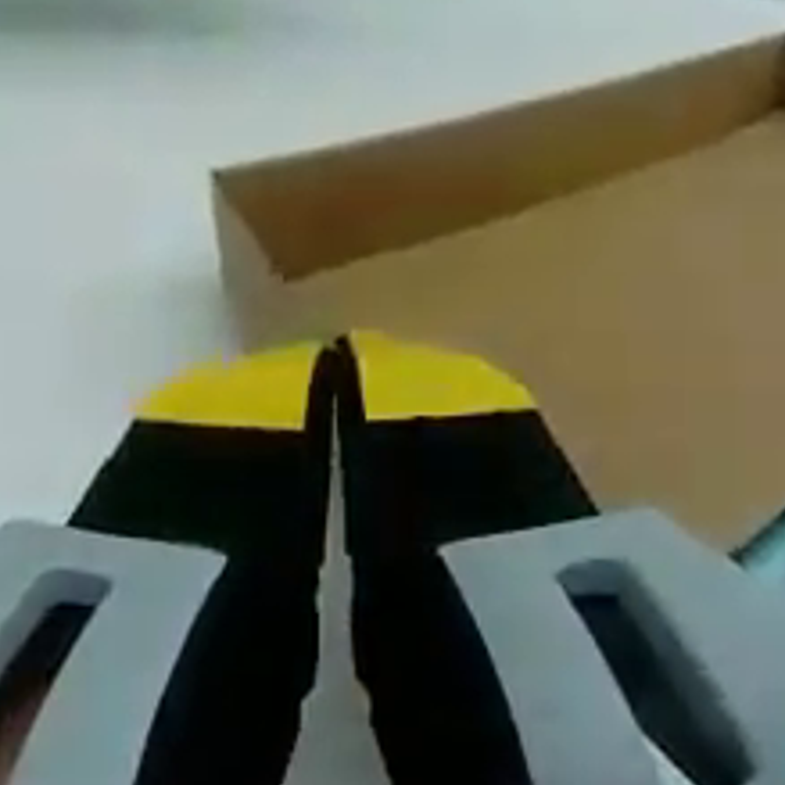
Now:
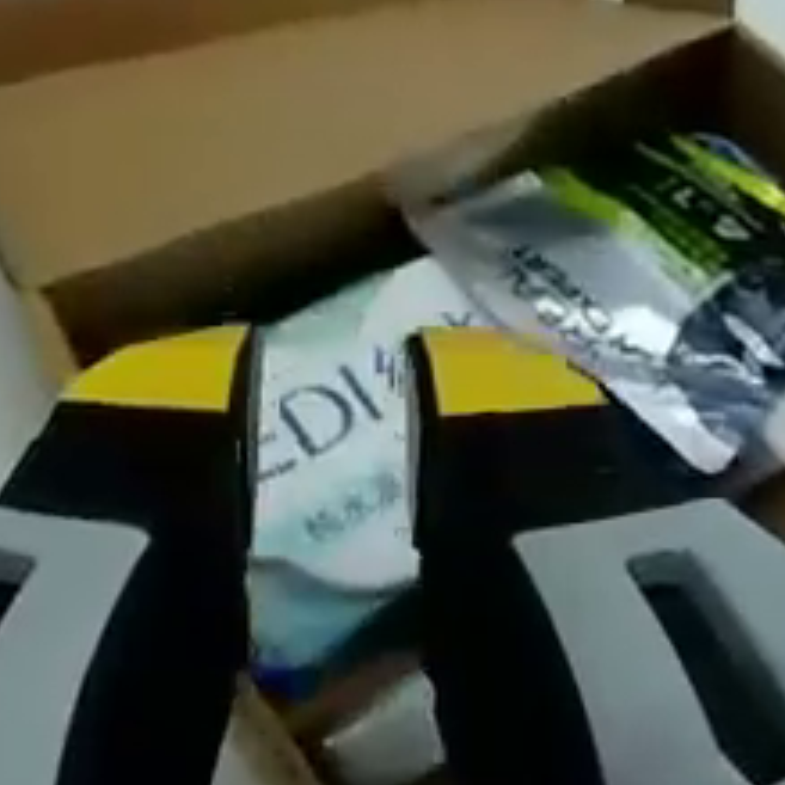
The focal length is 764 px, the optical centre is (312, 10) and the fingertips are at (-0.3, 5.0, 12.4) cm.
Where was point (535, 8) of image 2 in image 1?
out of view
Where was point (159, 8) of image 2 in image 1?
[489, 173]
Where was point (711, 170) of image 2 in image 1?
out of view
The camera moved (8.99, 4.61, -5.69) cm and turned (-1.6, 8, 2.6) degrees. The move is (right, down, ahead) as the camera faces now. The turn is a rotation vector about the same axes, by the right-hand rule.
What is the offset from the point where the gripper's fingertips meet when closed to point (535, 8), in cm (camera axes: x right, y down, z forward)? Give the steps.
Same point in image 1: out of view, so can't triangulate
Estimated depth ≈ 35.0 cm
Right of the camera ≈ 10.5 cm
Down from the camera ≈ -0.1 cm
Offset = (right, down, depth) - fingertips = (10.5, -0.1, 35.0) - (-0.3, 5.0, 12.4) = (10.8, -5.1, 22.6) cm
Between the fingers? no
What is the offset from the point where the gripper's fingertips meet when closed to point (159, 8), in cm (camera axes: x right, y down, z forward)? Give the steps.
Same point in image 1: (489, 173)
Lens distortion: small
Corrected for the turn = (489, 173) rotated by (1.6, -8, -2.6) degrees = (385, 142)
Parallax in x = 385 - 159 = 226 px
Pixels from centre = 385 - 312 = 73 px
Depth = (focal length · move right - pixels from centre · move ahead) / parallax = (764 · 8.99 - 73 · (-5.69)) / 226 = (6868.36 - (-415.37)) / 226 = 7283.73 / 226 = 32.2 cm
Right of the camera = (x - centre x) · depth / focal length = (159 - 312) · 32.2 / 764 = -6.4 cm
Down from the camera = (y - centre y) · depth / focal length = (8 - 10) · 32.2 / 764 = -0.1 cm
Offset = (right, down, depth) - fingertips = (-6.4, -0.1, 32.2) - (-0.3, 5.0, 12.4) = (-6.1, -5.1, 19.8) cm
Between the fingers? no
